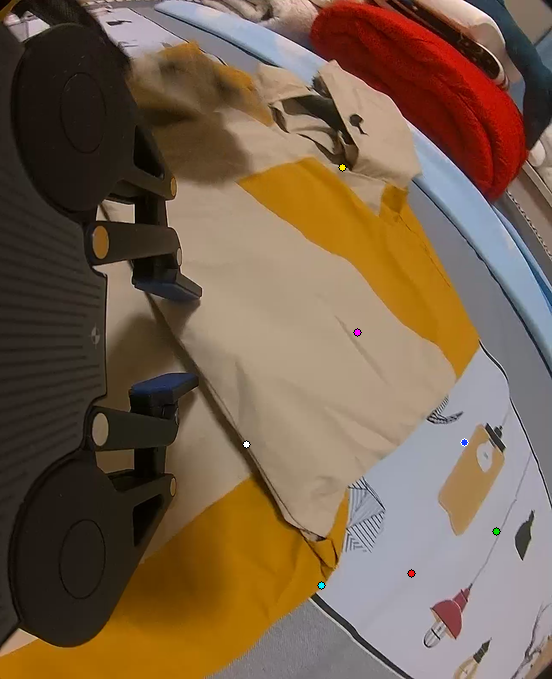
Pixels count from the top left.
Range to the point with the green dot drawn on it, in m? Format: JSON {"estimate_m": 0.224}
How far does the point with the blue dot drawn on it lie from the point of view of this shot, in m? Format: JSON {"estimate_m": 0.250}
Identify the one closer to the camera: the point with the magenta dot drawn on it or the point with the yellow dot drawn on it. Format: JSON {"estimate": "point with the magenta dot drawn on it"}
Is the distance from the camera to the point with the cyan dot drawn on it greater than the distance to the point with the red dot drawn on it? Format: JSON {"estimate": false}
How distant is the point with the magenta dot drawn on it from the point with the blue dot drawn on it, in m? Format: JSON {"estimate_m": 0.172}
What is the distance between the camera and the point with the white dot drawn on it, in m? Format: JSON {"estimate_m": 0.157}
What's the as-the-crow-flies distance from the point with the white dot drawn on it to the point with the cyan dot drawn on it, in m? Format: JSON {"estimate_m": 0.106}
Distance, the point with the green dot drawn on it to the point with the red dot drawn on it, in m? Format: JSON {"estimate_m": 0.140}
